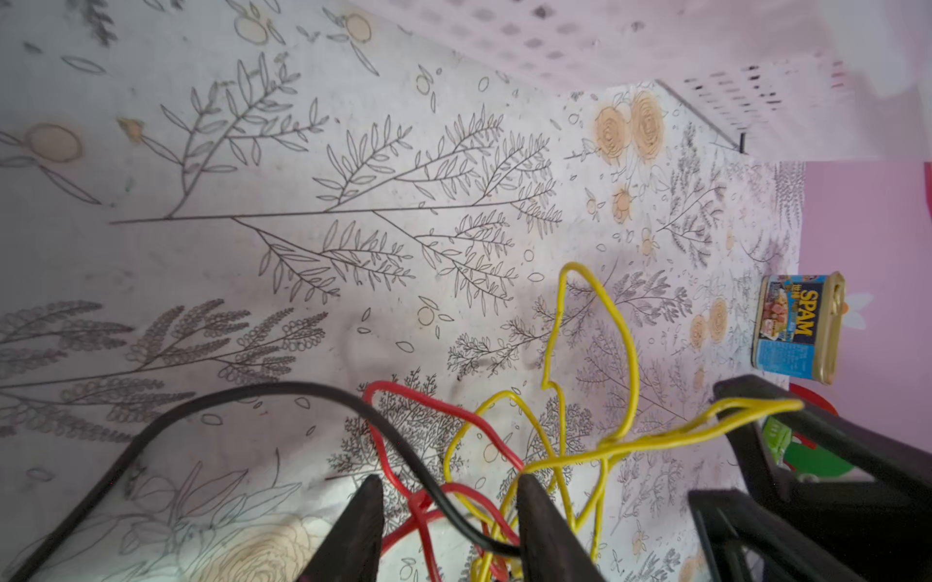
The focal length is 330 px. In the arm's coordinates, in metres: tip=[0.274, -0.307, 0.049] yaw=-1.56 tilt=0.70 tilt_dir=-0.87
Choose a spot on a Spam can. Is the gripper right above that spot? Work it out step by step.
Spam can: pixel (801, 308)
Going straight down, the gripper lands at: (449, 494)
Error right in the image ≈ 0.405 m
Error up in the image ≈ 0.038 m
Image right, in the arm's axes = (cos(yaw), sin(yaw)) = (cos(-1.56), sin(-1.56)) = (0.011, -1.000)
Image up, in the arm's axes = (-sin(yaw), cos(yaw)) = (1.000, 0.011)
Move = error right * image right + error up * image up = 0.405 * (0.011, -1.000) + 0.038 * (1.000, 0.011) = (0.042, -0.405) m
Target = tip + move = (0.274, -0.307) + (0.042, -0.405) = (0.316, -0.712) m
Distance to move = sqrt(0.042^2 + (-0.405)^2) = 0.407 m
Lined up (within 0.02 m)? 0.407 >= 0.02, so no
